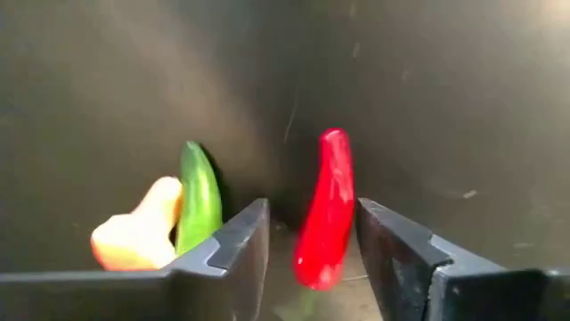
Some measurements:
If a cloth is pulled across the picture starting from the left edge, which gets covered first: the red pepper seen at <329, 205> or the green pepper seen at <198, 201>? Answer in JSON.
Answer: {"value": "the green pepper"}
Suppose the picture is mirrored top-to-bottom. Is the green pepper seen at <198, 201> then to the right or left of the red pepper seen at <329, 205>? Answer in JSON.
Answer: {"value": "left"}
